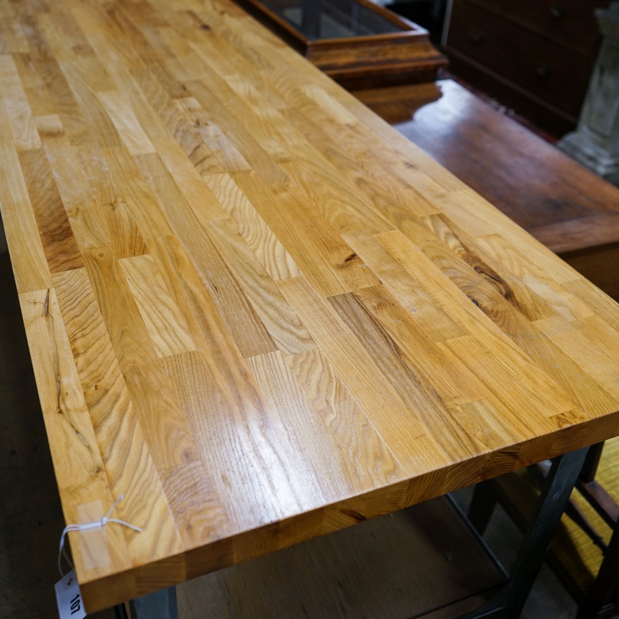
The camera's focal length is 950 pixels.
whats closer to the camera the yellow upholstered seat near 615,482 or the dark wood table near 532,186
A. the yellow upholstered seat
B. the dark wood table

A

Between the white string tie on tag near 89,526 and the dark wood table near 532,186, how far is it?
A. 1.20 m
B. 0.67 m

A

